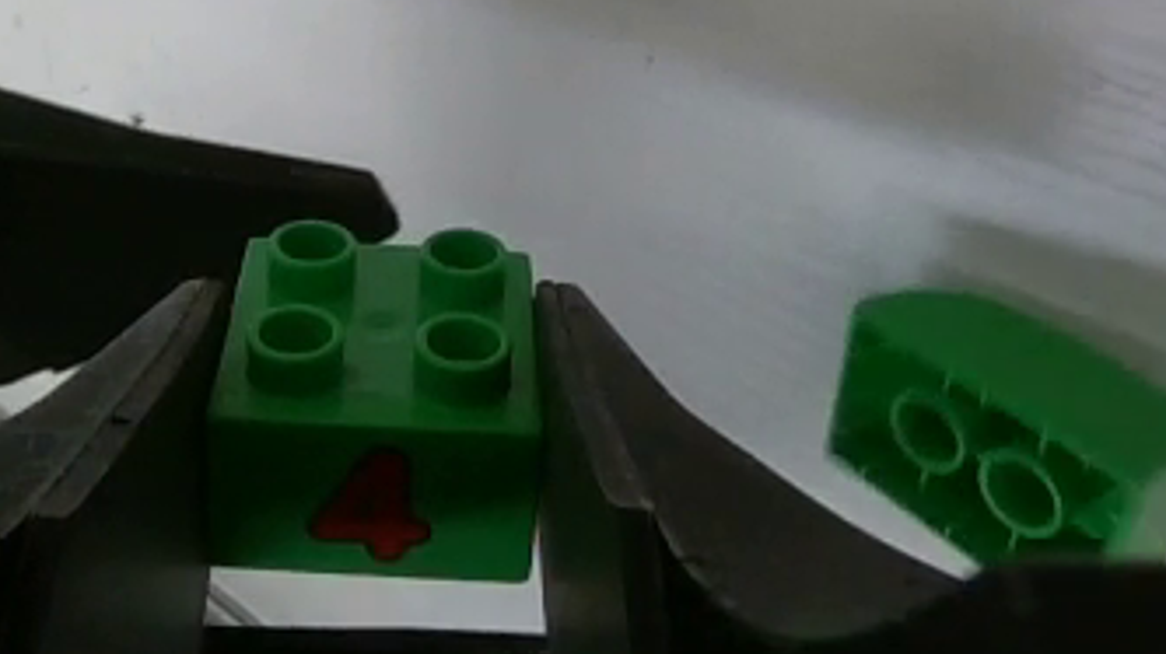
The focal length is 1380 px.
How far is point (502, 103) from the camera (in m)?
0.266
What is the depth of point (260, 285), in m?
0.144
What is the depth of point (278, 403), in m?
0.127
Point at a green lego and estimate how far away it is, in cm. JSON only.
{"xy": [376, 417], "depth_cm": 12.6}
